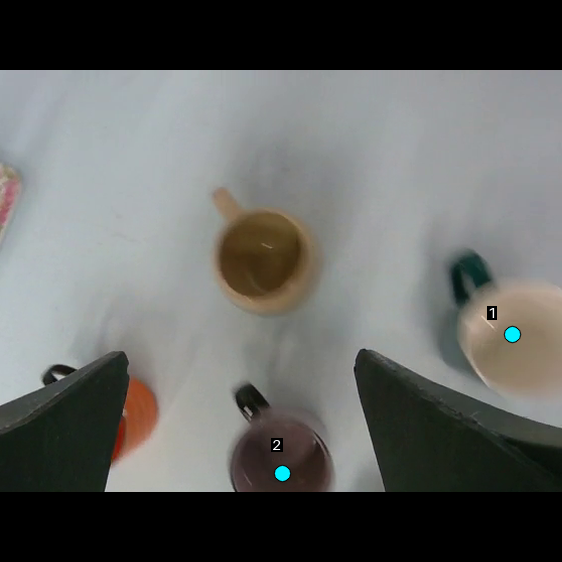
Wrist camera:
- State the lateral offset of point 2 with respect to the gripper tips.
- right 0.041 meters
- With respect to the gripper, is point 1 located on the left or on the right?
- right
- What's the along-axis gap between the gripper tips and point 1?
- about 0.108 meters
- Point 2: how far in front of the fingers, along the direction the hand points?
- about 0.047 meters
